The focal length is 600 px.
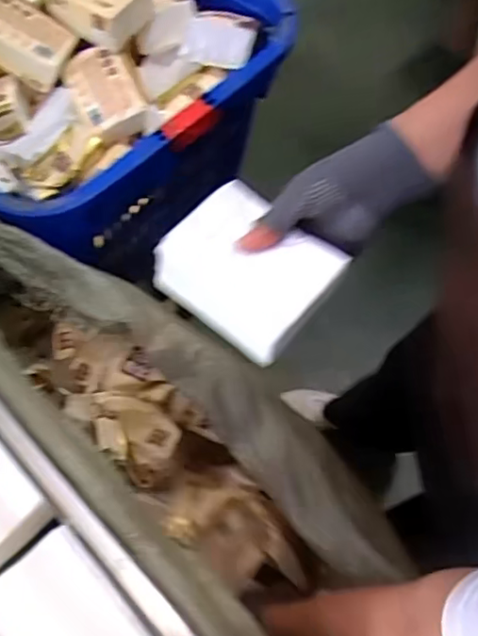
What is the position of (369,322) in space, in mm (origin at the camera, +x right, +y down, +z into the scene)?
(294, 14, 1433)

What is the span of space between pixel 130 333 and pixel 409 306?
91.5 centimetres

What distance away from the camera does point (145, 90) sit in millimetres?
830

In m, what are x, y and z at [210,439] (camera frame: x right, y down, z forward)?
(-0.035, 0.144, 0.701)

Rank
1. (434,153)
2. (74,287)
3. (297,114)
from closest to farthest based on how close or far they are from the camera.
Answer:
1. (434,153)
2. (74,287)
3. (297,114)

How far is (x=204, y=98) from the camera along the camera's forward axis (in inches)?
30.36

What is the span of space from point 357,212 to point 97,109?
0.462 m

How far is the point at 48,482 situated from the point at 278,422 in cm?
29.1

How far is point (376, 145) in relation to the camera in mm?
477

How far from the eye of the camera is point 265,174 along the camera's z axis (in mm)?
2316

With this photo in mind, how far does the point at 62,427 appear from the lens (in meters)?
0.510

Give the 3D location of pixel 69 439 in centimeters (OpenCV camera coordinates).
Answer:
(-14.6, 10.4, 49.3)

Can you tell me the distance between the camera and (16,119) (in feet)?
2.645

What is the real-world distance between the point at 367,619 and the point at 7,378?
13.74 inches

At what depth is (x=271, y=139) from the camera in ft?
7.347

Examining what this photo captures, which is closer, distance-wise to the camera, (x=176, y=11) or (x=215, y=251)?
(x=215, y=251)

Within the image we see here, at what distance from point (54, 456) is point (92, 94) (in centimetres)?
54.3

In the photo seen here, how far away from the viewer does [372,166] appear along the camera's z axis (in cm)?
47.7

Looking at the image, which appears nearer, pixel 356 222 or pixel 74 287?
pixel 356 222

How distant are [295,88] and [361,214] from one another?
1722 mm

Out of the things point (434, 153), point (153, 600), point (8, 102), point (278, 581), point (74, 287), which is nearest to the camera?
point (153, 600)

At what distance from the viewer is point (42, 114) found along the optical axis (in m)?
0.821

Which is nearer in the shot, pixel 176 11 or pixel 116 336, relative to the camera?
pixel 116 336
